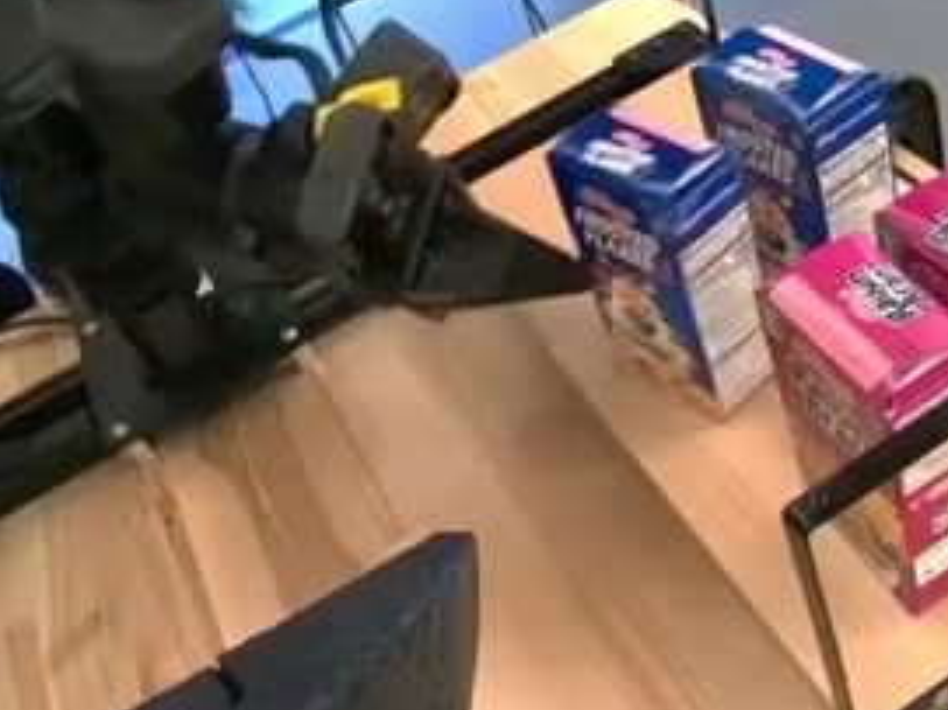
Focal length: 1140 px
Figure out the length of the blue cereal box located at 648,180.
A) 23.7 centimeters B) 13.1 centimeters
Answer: B) 13.1 centimeters
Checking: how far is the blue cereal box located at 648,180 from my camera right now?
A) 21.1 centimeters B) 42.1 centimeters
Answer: B) 42.1 centimeters
